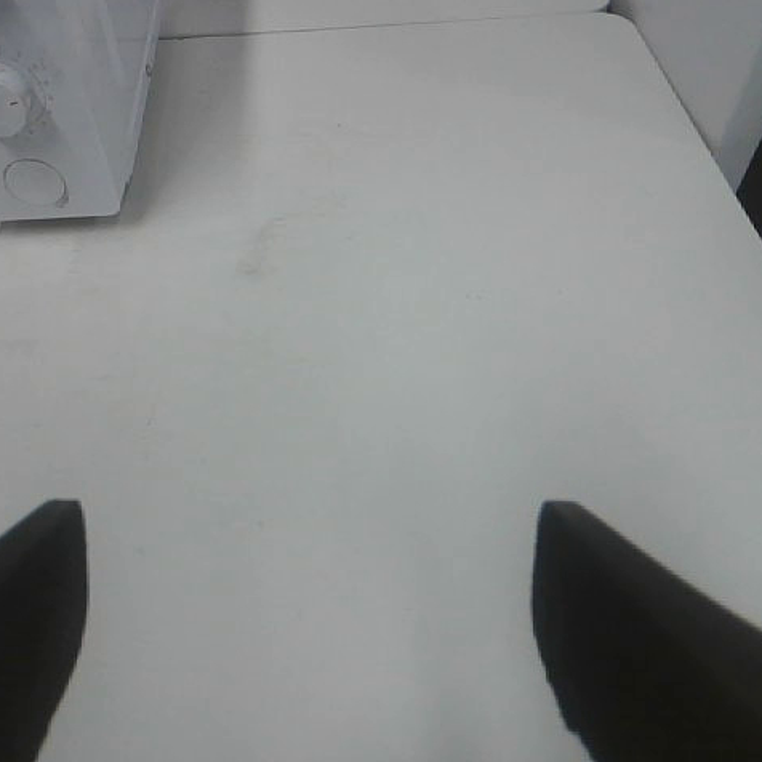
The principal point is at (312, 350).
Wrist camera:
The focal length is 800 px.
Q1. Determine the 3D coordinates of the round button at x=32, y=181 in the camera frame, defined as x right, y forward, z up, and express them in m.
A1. (-0.172, 0.494, 0.102)

